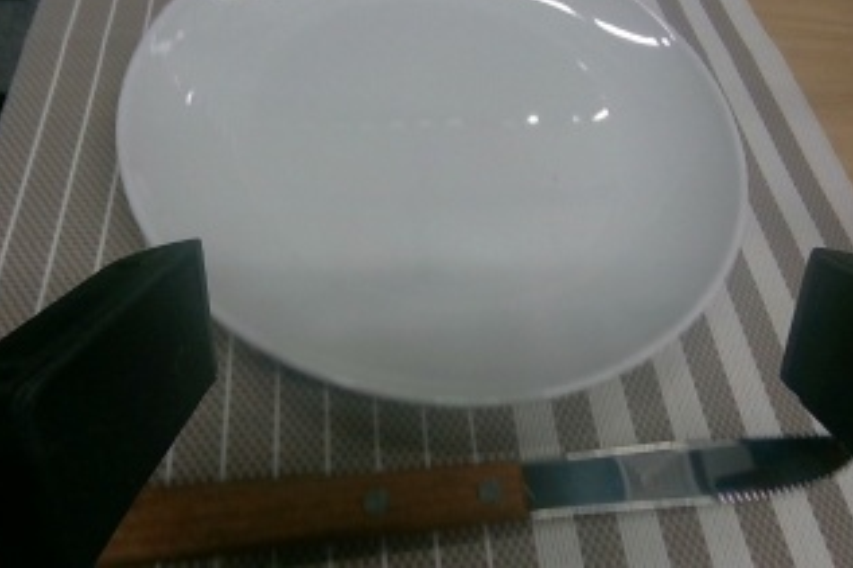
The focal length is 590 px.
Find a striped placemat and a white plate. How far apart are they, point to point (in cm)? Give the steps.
Striped placemat: at (275, 426), depth ≈ 15.1 cm
White plate: at (429, 133), depth ≈ 20.5 cm
Offset across the image ≈ 9.4 cm
Depth offset = 20.5 − 15.1 = 5.4 cm
Total distance = √(offset across the image² + depth offset²) = √(9.4² + 5.4²) = 10.8 cm
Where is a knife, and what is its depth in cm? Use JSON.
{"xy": [189, 520], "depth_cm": 12.7}
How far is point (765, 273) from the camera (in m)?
0.198
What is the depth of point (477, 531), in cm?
14.4
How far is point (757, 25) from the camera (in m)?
0.270
